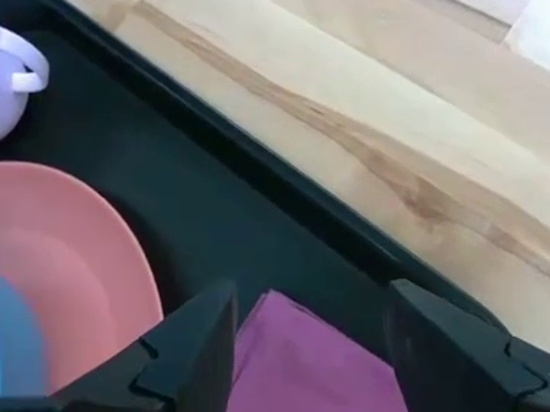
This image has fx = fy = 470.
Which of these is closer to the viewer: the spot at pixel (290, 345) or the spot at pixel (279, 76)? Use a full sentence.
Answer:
Of the spot at pixel (290, 345) and the spot at pixel (279, 76), nearest the camera position is the spot at pixel (290, 345).
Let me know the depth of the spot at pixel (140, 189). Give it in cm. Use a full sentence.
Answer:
Relative to the camera, the spot at pixel (140, 189) sits at a depth of 29.8 cm.
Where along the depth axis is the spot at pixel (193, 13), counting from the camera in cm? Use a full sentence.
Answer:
The distance from the camera to the spot at pixel (193, 13) comes out to 32.2 cm.
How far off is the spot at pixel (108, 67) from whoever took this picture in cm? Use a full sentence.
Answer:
The camera depth at the spot at pixel (108, 67) is 32.2 cm.
